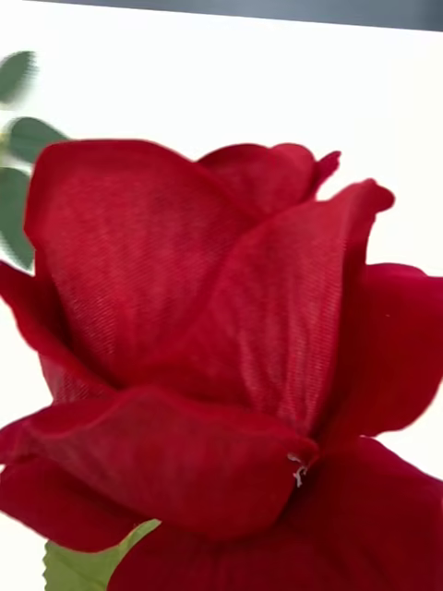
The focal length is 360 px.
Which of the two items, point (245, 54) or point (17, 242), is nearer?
point (17, 242)

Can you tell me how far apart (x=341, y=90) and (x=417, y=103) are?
79mm

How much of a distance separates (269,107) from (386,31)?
0.145 m

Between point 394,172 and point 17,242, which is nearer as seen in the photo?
point 17,242

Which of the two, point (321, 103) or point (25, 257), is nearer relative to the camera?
point (25, 257)

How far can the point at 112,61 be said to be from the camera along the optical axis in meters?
0.288

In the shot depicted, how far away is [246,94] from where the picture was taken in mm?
309

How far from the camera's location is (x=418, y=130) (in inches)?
13.41

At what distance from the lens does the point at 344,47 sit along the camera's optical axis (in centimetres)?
32.9

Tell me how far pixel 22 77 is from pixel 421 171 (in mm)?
347

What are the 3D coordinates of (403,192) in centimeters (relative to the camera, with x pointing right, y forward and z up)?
(17.3, 33.4, 9.7)

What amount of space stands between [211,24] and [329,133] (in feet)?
0.447

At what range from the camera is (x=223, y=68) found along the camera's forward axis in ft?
1.003

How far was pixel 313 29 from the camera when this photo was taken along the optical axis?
324mm

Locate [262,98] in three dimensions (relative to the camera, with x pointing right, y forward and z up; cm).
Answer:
(4.0, 31.1, 17.2)

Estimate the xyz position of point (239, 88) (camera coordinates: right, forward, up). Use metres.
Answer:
(0.019, 0.308, 0.178)

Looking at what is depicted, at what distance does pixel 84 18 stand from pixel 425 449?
1.489 ft

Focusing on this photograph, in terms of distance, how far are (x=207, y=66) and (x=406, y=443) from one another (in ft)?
1.195

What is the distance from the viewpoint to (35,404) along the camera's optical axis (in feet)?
0.874

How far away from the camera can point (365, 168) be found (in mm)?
328

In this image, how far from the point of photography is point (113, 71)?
28.8 centimetres
